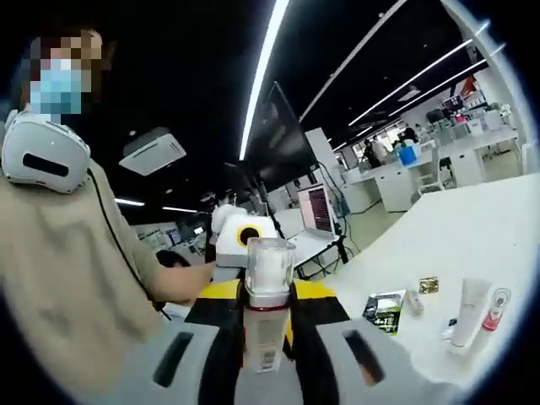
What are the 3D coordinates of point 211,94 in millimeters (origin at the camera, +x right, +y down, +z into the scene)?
(-810, -1539, 2119)

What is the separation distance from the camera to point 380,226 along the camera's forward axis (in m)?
2.421

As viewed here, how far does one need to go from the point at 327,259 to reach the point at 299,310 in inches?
92.53

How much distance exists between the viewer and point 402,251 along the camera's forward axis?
53.5cm

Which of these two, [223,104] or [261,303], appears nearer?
[261,303]

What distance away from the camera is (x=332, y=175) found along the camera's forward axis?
13.505 ft

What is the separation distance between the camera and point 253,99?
2168 mm

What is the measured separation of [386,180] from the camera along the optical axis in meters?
2.468

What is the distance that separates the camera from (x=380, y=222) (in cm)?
255.7

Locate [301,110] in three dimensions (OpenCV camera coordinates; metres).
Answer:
(0.786, -2.131, 3.708)

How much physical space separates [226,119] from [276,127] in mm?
2578

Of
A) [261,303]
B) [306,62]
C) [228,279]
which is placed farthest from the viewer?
[306,62]

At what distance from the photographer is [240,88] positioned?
2219 millimetres

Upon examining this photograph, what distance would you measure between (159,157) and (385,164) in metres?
4.772

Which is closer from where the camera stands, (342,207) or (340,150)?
(342,207)

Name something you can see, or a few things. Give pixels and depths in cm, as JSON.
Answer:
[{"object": "green sachet", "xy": [386, 310], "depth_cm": 33.4}]

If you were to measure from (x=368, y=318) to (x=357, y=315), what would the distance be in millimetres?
43

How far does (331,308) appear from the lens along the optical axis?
72mm
